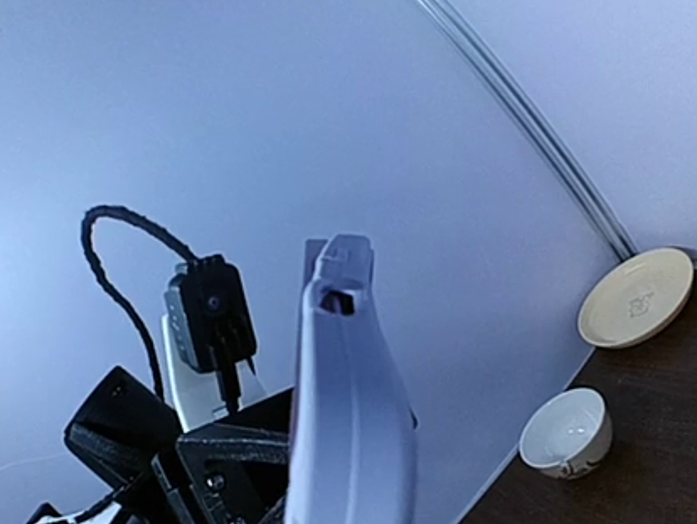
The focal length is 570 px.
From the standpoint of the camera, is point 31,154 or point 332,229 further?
point 332,229

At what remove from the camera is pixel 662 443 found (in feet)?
1.817

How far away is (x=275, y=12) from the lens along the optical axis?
2.374 feet

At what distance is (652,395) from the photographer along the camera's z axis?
0.624m

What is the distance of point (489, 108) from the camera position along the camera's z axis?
0.826 m

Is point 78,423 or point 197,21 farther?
point 197,21

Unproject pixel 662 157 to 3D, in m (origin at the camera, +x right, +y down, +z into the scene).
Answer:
(0.429, -0.143, 0.694)

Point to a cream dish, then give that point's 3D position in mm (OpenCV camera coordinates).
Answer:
[635,297], at (436, 53, 795)

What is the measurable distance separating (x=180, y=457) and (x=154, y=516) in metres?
0.141

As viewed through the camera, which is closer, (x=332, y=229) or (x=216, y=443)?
(x=216, y=443)

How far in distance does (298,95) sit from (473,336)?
0.410m

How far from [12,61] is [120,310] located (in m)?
0.349

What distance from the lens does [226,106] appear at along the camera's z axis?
2.286 ft

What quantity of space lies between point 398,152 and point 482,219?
158mm

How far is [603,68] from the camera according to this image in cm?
66.9

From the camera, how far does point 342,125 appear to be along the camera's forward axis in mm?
747

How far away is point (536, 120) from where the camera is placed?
0.828 metres

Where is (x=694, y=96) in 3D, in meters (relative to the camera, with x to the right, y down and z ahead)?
(0.418, -0.199, 0.586)
